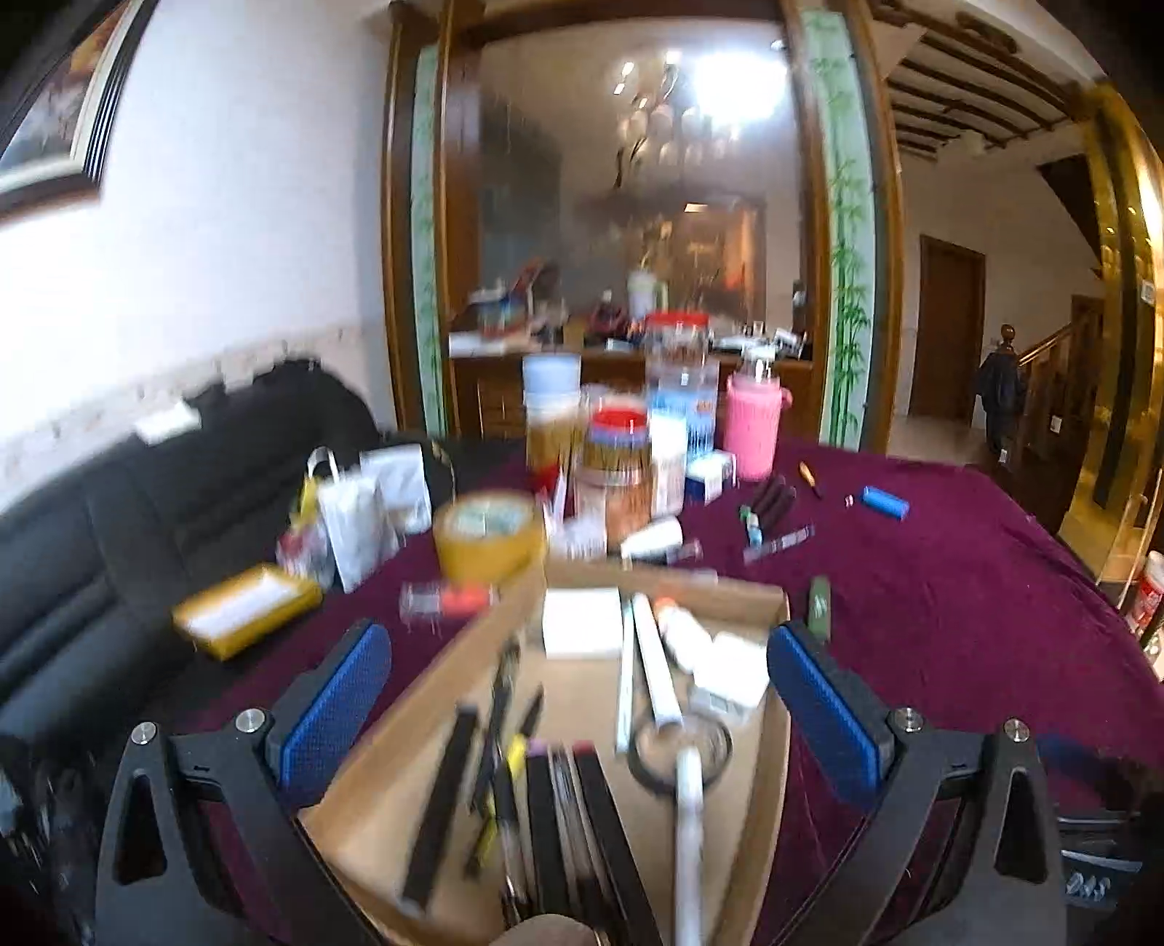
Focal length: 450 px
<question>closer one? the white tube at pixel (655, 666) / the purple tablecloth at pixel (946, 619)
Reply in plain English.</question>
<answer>The nearer one is the white tube.</answer>
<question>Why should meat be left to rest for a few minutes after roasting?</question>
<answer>Resting lets the juices settle back through the meat, so less is lost when it is cut.</answer>
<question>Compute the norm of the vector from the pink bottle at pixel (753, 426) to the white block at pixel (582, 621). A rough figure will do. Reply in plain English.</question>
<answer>Looks like 39 cm.</answer>
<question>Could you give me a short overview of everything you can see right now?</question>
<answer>I'm looking at a table in a home, with an open box of pens and other small items between my gripper fingers. Behind it are a roll of yellow tape, some jars and a pink bottle, with a black sofa to the left. Further back there is a large mirror in a wooden frame, and a staircase to the right.</answer>
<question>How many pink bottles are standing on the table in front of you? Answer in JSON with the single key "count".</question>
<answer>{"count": 1}</answer>
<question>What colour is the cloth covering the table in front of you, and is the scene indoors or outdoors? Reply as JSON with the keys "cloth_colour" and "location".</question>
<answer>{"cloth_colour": "dark purple", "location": "indoors"}</answer>
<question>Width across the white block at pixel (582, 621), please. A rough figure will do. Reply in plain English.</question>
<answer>Somewhere near 6 cm.</answer>
